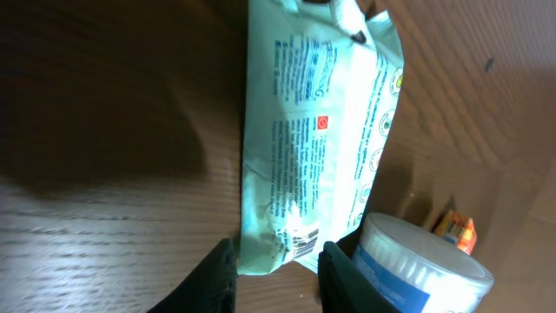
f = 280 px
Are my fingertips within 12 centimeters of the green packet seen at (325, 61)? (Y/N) Y
